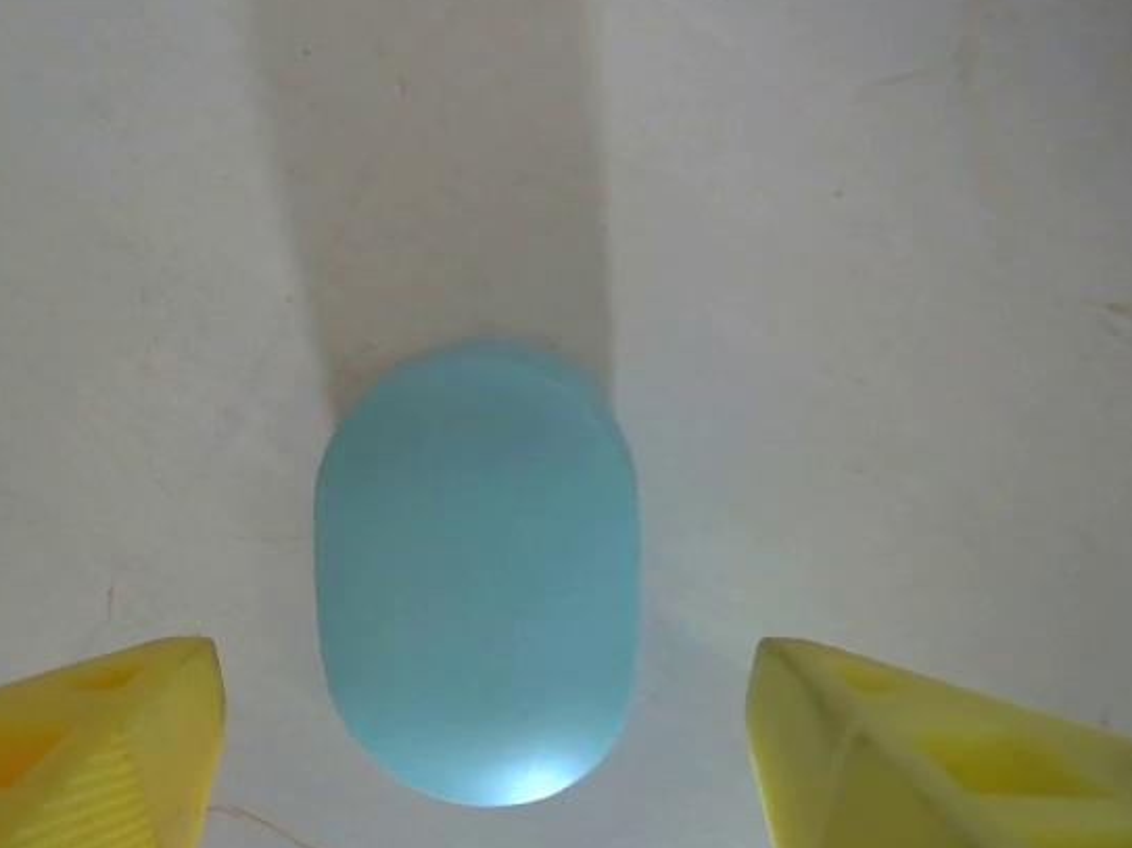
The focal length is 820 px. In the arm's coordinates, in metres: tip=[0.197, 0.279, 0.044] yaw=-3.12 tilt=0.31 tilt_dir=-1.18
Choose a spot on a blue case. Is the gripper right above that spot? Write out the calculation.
Blue case: pixel (475, 575)
Spot straight below the gripper: (489, 662)
Error right in the image ≈ -0.002 m
Error up in the image ≈ 0.011 m
Image right, in the arm's axes = (cos(yaw), sin(yaw)) = (cos(-3.12), sin(-3.12)) = (-1.000, -0.022)
Image up, in the arm's axes = (-sin(yaw), cos(yaw)) = (0.022, -1.000)
Move = error right × image right + error up × image up = -0.002 × (-1.000, -0.022) + 0.011 × (0.022, -1.000) = (0.002, -0.011) m
Goal = tip + move = (0.197, 0.279) + (0.002, -0.011) = (0.199, 0.268) m
Length of the move = √(0.002² + (-0.011)²) = 0.011 m
Lined up (within 0.02 m)? 0.011 < 0.02, so yes
